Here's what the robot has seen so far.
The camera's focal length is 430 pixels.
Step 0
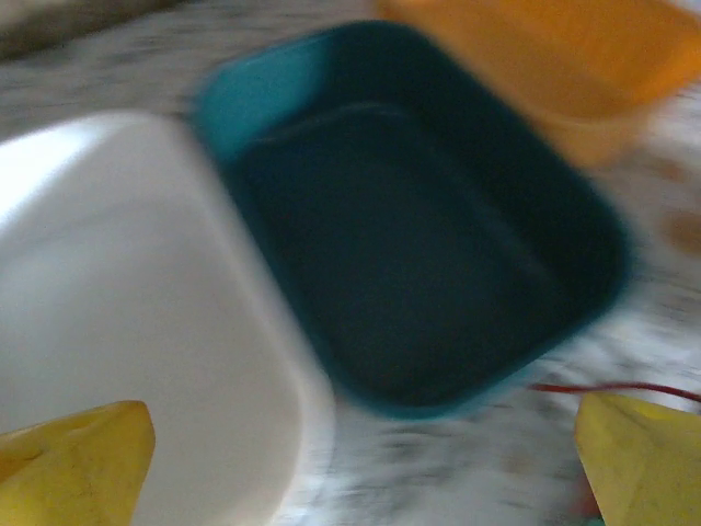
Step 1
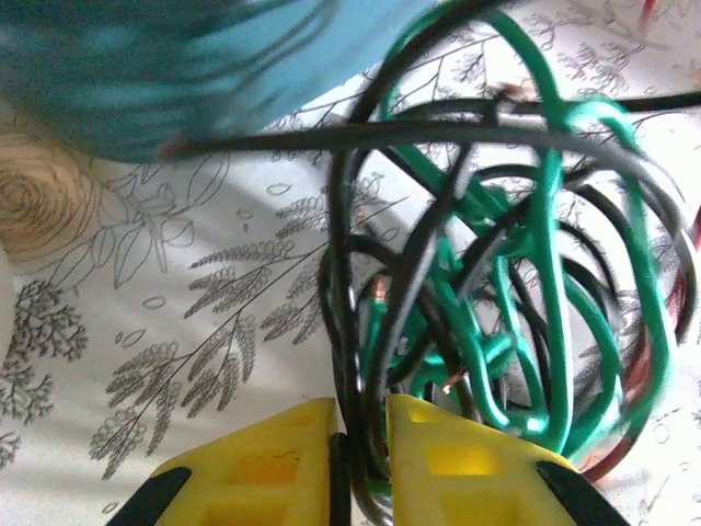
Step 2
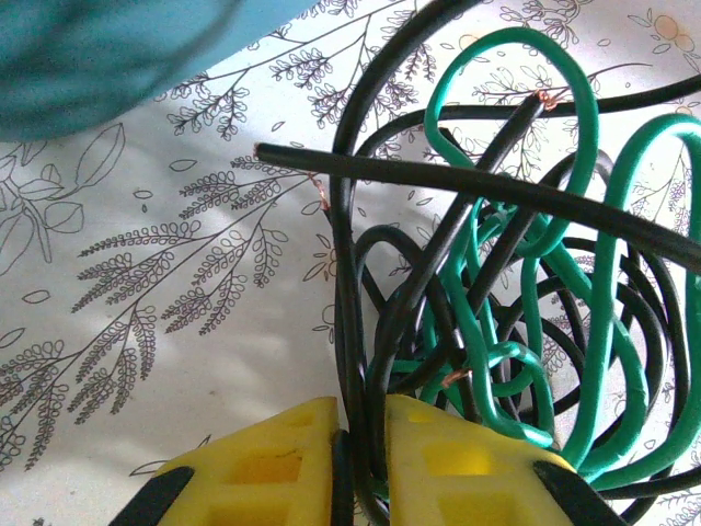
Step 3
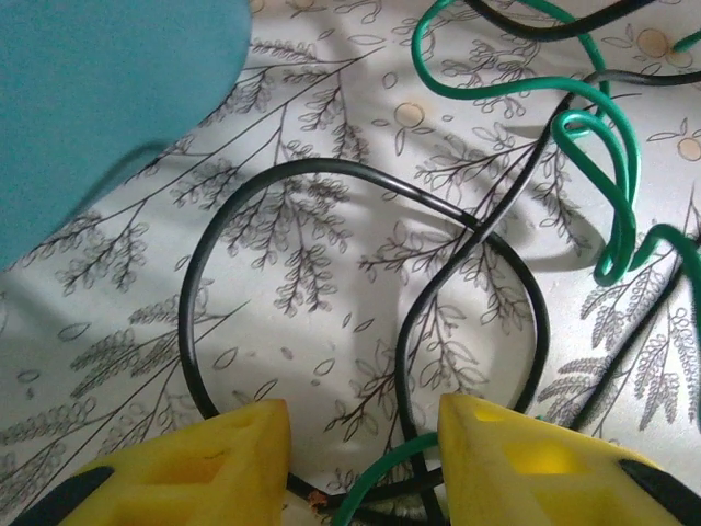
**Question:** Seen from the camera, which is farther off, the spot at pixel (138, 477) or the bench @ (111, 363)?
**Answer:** bench @ (111, 363)

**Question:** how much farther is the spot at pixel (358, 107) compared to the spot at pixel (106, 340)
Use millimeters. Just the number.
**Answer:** 27

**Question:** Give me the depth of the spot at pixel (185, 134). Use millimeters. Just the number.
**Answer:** 120

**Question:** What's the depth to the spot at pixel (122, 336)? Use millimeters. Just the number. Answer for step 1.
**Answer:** 109

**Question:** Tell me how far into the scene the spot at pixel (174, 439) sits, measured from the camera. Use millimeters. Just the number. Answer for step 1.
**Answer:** 106

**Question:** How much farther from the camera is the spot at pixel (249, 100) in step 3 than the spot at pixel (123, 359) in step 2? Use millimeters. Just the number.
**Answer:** 25

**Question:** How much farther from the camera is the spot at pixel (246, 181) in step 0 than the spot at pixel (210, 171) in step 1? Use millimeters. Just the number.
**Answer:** 166

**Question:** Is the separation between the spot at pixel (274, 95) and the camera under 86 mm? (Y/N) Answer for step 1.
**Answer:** N

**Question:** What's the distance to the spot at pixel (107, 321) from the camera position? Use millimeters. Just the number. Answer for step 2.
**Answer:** 102

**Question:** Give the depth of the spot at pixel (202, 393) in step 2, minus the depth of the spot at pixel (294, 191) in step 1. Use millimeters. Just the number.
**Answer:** -28

